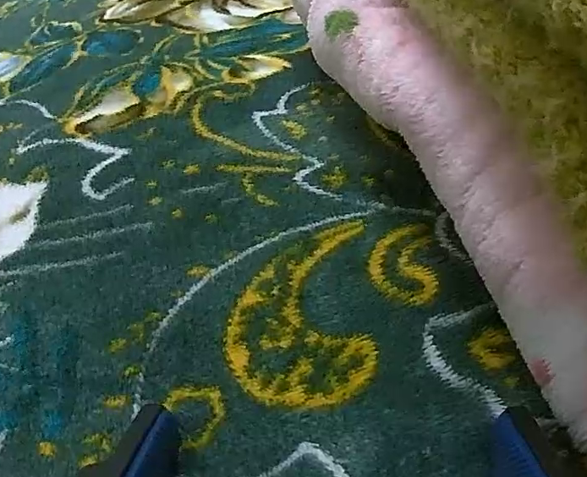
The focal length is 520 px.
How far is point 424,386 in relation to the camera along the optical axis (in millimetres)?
124

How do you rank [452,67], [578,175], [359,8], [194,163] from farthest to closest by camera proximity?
[194,163], [359,8], [452,67], [578,175]

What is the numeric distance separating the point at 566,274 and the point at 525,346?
0.87 inches

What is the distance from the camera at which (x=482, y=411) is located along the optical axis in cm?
11.8

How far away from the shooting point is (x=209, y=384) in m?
0.127

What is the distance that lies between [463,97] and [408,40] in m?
0.030

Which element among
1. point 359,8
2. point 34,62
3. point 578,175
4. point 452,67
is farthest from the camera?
point 34,62

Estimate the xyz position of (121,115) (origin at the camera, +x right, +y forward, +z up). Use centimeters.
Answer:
(-7.8, 22.4, 5.6)

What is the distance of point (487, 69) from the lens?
0.106 m

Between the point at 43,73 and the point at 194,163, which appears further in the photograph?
the point at 43,73

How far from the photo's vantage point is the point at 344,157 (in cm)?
18.4

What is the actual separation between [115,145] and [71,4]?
256mm

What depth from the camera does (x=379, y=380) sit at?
0.411 ft

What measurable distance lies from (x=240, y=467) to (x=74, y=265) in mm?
88

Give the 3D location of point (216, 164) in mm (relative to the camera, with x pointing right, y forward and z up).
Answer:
(-28, 188, 27)

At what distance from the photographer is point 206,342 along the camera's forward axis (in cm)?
13.6

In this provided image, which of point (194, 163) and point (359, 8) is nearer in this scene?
point (359, 8)

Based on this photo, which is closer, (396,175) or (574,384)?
(574,384)

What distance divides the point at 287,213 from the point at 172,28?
19.5cm

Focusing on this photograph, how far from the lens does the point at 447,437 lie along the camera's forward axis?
11.4 centimetres

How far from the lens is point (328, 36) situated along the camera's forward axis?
175 millimetres

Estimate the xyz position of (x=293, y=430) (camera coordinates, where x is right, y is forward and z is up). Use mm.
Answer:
(-1, 117, -45)
